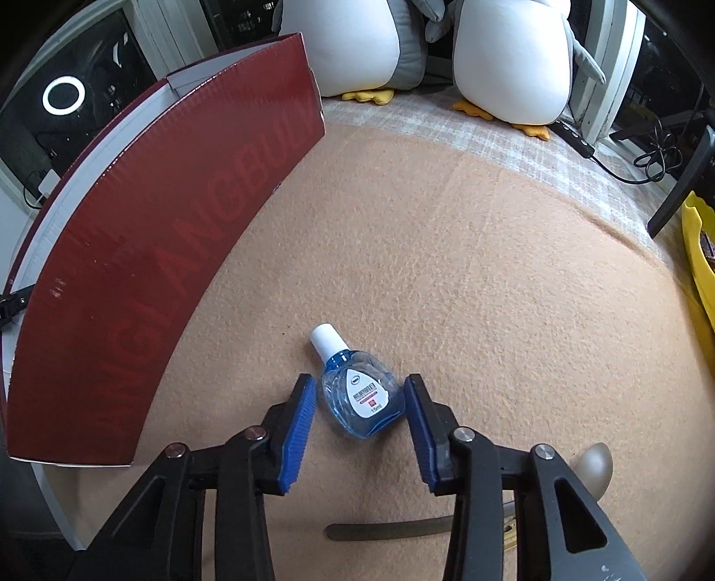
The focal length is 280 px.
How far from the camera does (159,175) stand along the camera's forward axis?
9.6 cm

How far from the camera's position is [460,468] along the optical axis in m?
0.066

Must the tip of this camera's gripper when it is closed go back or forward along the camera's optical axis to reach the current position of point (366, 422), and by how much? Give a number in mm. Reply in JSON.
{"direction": "back", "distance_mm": 20}

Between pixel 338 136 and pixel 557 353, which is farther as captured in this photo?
pixel 338 136

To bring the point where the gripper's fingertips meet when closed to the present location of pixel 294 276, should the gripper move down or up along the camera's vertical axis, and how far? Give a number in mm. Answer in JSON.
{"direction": "up", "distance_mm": 56}

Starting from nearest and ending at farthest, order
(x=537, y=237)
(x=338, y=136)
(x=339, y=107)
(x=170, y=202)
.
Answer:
(x=170, y=202) → (x=537, y=237) → (x=338, y=136) → (x=339, y=107)

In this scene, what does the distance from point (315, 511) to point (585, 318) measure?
186 millimetres

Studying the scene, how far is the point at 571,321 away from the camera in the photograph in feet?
0.419

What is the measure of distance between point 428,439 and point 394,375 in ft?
0.180

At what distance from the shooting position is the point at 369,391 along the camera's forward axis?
4.42 inches

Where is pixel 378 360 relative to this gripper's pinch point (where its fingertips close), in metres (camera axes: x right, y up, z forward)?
(0.009, 0.012, 0.005)

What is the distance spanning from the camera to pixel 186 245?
0.431 feet

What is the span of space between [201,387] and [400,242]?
14.5cm

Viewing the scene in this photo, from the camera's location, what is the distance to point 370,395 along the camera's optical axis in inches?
4.39

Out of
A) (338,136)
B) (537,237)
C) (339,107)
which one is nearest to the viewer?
(537,237)

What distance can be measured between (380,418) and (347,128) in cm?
23.3

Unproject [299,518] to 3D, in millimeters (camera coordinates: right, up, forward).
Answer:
(-30, -104, 107)

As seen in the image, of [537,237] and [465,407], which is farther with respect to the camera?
[537,237]

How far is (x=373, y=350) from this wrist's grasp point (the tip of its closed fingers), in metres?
0.019

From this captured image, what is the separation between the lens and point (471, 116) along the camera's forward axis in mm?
212

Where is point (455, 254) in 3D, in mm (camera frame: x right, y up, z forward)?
(56, 33, 151)

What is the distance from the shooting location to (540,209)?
158 mm

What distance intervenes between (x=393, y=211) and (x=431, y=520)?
0.580 feet

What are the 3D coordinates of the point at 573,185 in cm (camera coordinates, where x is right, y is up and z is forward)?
(18.6, 10.8, 16.7)

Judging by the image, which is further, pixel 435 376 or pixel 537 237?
pixel 537 237

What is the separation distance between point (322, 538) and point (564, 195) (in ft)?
0.920

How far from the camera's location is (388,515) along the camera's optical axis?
0.104 m
